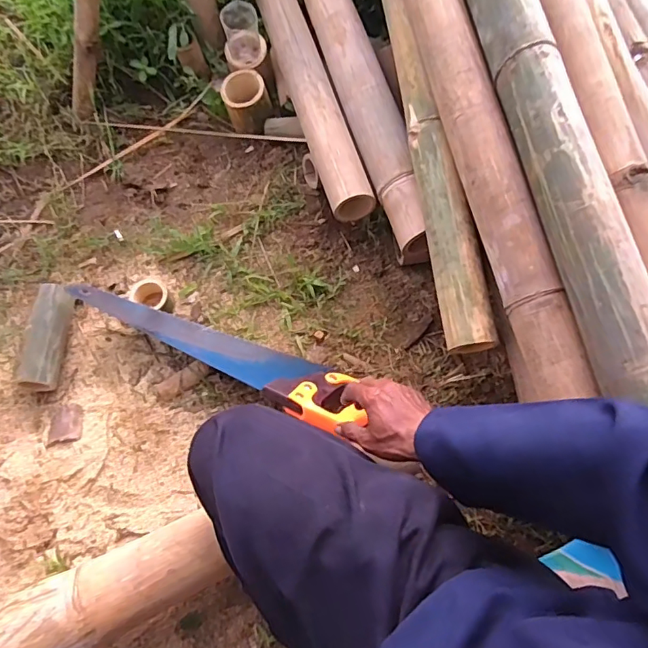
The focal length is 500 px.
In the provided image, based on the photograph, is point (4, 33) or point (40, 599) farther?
point (4, 33)

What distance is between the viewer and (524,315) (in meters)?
0.559

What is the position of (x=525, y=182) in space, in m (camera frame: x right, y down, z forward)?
(0.239, -0.167, 0.588)

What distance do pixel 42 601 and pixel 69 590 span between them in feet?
0.096

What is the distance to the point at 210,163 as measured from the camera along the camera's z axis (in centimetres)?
94.8

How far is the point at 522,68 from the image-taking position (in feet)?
1.897

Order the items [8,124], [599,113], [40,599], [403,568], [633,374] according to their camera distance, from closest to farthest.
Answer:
[403,568] → [633,374] → [40,599] → [599,113] → [8,124]

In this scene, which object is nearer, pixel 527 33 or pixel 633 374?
pixel 633 374

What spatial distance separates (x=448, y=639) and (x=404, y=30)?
0.772 m

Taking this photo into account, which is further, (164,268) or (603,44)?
(164,268)

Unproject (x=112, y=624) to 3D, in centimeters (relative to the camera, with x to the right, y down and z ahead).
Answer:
(-23.4, 33.2, 54.8)

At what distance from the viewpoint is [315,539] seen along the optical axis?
0.449 m

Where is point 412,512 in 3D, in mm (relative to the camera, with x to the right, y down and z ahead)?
(80, 172, 453)

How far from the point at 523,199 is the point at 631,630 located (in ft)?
1.445

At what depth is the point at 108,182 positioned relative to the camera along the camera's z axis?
923mm

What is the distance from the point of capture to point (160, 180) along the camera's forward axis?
0.931 meters

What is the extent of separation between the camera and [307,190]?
905 millimetres

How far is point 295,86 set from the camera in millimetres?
840

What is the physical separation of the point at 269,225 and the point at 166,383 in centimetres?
32.8

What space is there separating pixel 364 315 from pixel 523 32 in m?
0.448

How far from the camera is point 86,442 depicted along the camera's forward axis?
73.9cm

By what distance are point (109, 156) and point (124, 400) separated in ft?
1.579

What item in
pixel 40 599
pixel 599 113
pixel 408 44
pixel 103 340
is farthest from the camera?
pixel 103 340
